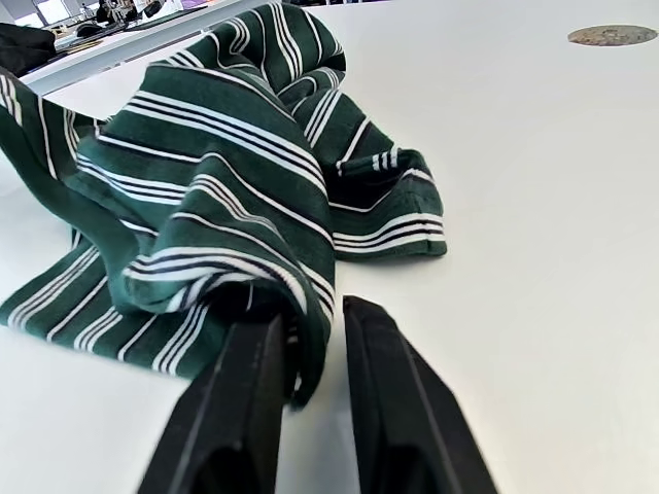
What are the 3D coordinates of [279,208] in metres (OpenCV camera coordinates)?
(-0.019, -0.024, 0.125)

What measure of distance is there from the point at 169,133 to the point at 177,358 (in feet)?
0.32

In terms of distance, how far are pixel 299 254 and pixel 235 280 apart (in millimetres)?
34

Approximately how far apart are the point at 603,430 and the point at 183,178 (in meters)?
0.17

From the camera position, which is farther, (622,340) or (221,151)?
(221,151)

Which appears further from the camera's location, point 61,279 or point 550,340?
point 61,279

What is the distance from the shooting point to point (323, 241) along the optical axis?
12.3 cm

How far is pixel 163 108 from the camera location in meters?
0.14

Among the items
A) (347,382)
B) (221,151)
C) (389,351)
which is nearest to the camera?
(389,351)

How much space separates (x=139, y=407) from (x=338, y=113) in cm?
15.4

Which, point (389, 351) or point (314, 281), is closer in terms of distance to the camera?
point (389, 351)

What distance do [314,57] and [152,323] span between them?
0.18 m

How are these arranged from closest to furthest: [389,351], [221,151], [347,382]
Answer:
[389,351]
[347,382]
[221,151]

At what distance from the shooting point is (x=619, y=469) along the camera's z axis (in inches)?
2.86

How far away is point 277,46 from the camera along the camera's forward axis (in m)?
0.18

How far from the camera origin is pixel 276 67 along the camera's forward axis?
0.18 m

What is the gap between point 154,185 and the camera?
0.14 m

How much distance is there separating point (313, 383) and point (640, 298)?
0.11 metres

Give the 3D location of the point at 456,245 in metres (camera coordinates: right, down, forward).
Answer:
(0.052, -0.009, 0.127)

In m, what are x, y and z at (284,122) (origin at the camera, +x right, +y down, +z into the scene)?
(-0.018, -0.062, 0.134)

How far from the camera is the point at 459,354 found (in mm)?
99

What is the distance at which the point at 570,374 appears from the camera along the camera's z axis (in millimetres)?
90

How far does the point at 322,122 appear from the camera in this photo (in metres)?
0.16
